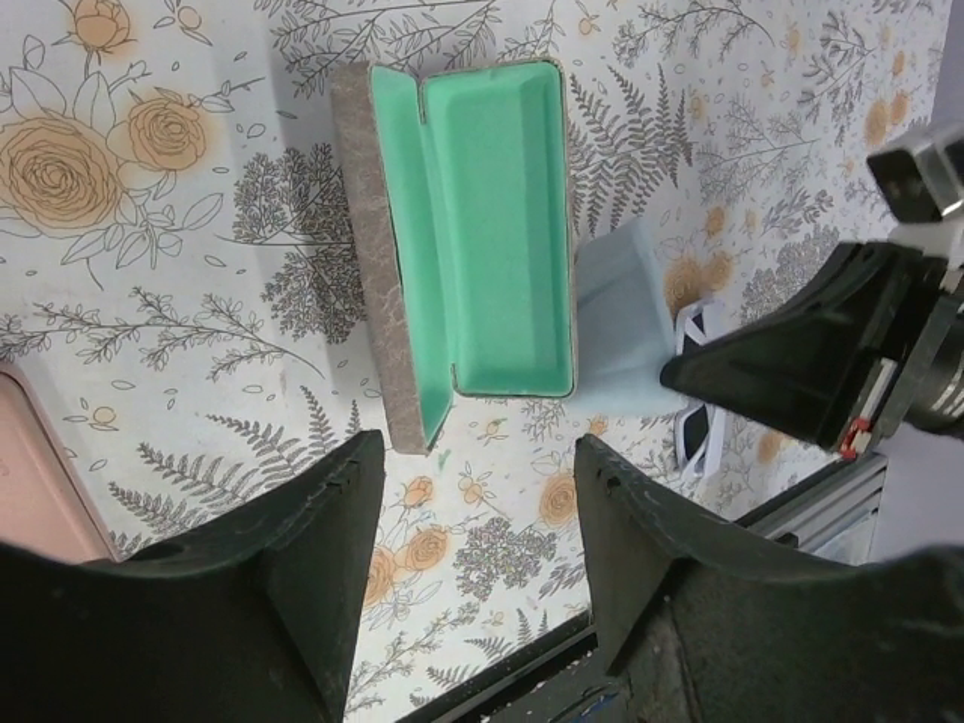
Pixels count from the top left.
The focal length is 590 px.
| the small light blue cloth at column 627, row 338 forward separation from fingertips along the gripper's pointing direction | 13.7cm |
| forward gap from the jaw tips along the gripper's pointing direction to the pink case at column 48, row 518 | 1.0cm |
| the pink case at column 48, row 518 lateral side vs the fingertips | left |
